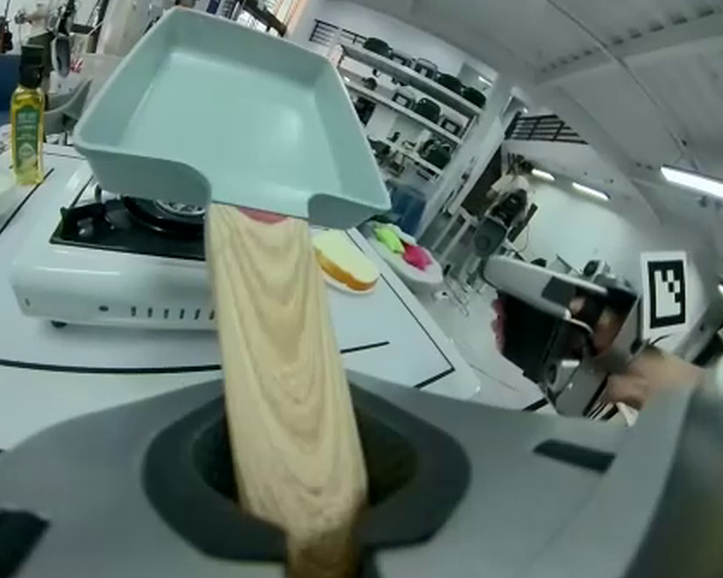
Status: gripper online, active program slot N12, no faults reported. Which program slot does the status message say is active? The active program slot is N12.
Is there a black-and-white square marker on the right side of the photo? Yes, there is a black-and-white square marker on the right side.
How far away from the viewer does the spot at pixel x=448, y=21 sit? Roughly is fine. ~2.2 metres
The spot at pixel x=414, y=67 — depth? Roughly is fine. ~2.4 metres
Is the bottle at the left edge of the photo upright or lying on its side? Upright
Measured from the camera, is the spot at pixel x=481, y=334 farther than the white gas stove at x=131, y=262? Yep
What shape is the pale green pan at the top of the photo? The pan is roughly rectangular with raised sides.
